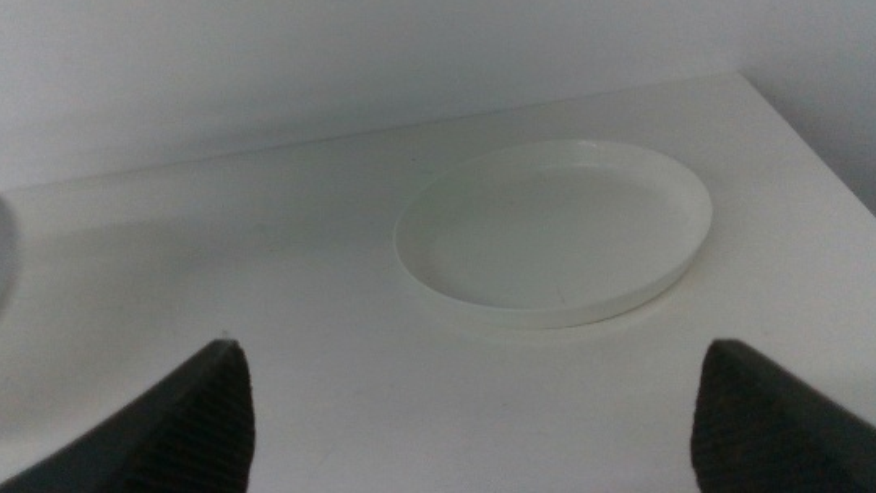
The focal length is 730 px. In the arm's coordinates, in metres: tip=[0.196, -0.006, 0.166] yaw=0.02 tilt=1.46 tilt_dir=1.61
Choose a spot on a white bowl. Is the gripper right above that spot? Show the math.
White bowl: pixel (557, 231)
Going straight down, the gripper lands: below the picture
Error right in the picture ≈ 0.043 m
Error up in the picture ≈ 0.303 m
Picture right, in the arm's axes = (cos(yaw), sin(yaw)) = (cos(0.02), sin(0.02)) = (1.000, 0.020)
Picture up, in the arm's axes = (-sin(yaw), cos(yaw)) = (-0.020, 1.000)
Move = error right · picture right + error up · picture up = 0.043 · (1.000, 0.020) + 0.303 · (-0.020, 1.000) = (0.037, 0.304) m
Goal = tip + move = (0.196, -0.006) + (0.037, 0.304) = (0.233, 0.298) m
Distance to move = √(0.037² + 0.304²) = 0.306 m
Lined up (within 0.02 m)? 0.306 ≥ 0.02, so no
